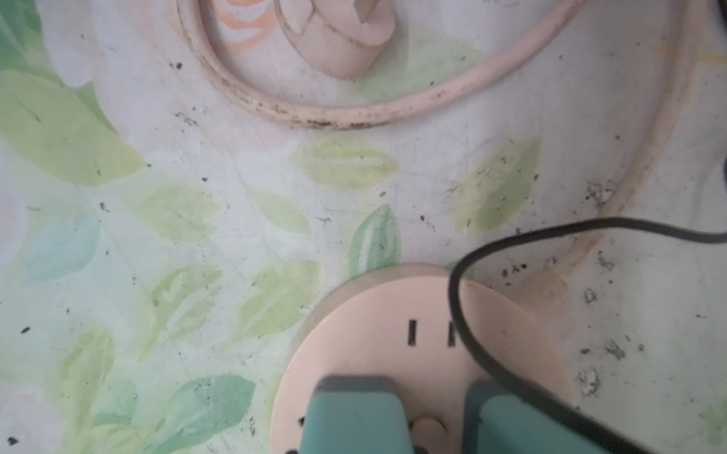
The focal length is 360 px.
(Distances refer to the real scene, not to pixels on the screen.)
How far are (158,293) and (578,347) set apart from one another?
167 millimetres

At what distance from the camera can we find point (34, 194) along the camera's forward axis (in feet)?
0.426

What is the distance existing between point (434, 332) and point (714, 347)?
13.2cm

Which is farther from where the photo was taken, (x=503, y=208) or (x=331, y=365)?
(x=503, y=208)

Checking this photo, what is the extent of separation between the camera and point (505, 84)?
0.470ft

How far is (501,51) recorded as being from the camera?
0.143 metres

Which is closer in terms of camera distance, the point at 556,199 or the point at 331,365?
the point at 331,365

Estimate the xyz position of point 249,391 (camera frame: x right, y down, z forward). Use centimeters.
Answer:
(-4.5, 6.0, 13.5)

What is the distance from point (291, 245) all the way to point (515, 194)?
0.290 ft

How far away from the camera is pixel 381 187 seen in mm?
139

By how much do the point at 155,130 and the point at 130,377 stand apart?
87 millimetres

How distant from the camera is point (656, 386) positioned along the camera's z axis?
0.148 meters

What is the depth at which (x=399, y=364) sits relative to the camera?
111 millimetres

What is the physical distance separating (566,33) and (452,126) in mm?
54

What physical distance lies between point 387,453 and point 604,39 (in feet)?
0.520

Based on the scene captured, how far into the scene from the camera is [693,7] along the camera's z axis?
0.488 feet

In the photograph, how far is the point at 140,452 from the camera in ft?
0.433

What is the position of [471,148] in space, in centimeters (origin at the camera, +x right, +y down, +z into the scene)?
(4.1, -2.7, 14.2)

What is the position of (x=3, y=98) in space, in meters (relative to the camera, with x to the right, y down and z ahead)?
(-0.127, -0.042, 0.129)

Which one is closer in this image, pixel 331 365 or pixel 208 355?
pixel 331 365

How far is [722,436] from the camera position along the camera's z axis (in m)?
0.151
